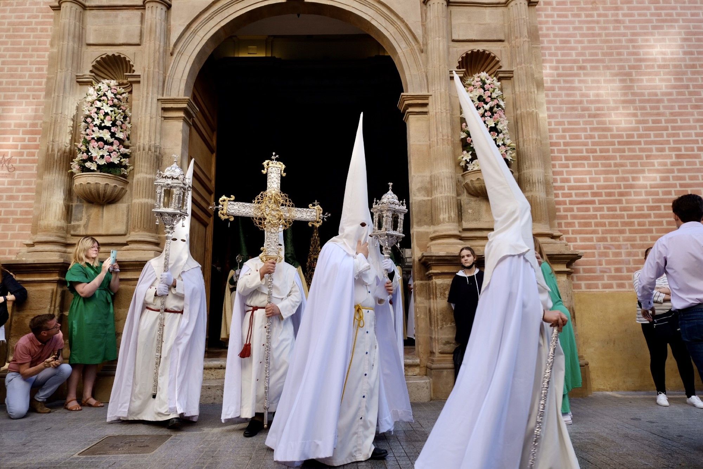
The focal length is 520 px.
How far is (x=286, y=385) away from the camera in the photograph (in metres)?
3.95

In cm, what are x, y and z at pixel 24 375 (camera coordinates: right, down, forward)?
(-346, 149, 547)

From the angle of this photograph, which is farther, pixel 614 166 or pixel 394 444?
pixel 614 166

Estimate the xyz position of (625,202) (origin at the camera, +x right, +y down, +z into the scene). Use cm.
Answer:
(396, -46, 746)

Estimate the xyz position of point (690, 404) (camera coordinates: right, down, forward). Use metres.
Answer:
(3.83, 1.91, 5.84)

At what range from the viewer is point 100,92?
720 cm

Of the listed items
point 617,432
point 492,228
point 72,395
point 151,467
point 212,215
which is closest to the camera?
point 151,467

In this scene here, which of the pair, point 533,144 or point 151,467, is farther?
point 533,144

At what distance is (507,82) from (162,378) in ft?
20.0

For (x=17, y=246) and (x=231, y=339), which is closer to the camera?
(x=231, y=339)

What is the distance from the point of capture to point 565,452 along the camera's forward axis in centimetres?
296

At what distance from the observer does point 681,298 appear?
378cm

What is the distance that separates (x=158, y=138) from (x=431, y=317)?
4.47 m

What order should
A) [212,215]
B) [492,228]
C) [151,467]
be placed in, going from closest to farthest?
[151,467]
[492,228]
[212,215]

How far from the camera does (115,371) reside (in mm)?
6199

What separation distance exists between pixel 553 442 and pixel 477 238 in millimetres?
4305

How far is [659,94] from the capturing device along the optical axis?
7.80 metres

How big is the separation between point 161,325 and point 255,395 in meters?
1.17

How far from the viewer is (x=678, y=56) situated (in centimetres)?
791

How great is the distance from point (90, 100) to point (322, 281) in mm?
5113

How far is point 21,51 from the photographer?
774 centimetres

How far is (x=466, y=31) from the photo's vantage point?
772 centimetres

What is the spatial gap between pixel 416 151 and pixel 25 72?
5910 mm
